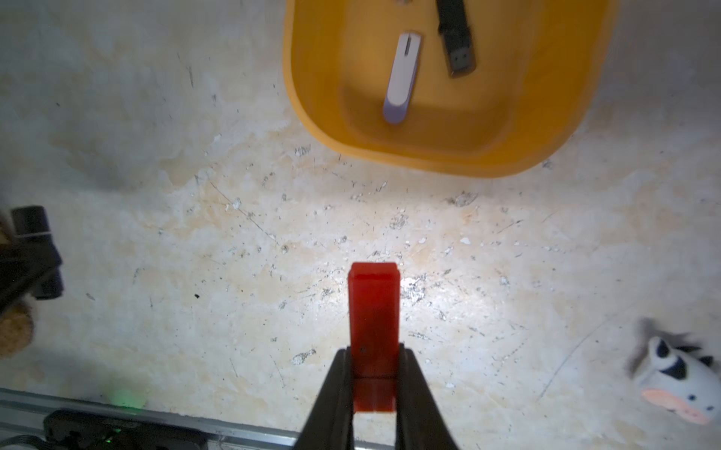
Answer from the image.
Point to a white-and-lilac flash drive. column 402, row 74
Range to the short black flash drive at pixel column 456, row 42? Use inches. No need to be exact. Spell it out. Seven inches
What depth does the camera see the red plastic usb flash drive at? Use inches. No need to be exact. Spell it out. Three inches
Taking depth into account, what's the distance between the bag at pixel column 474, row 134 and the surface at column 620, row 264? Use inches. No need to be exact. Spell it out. No bag in view
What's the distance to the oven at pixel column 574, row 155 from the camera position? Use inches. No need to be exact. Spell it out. Not in the image
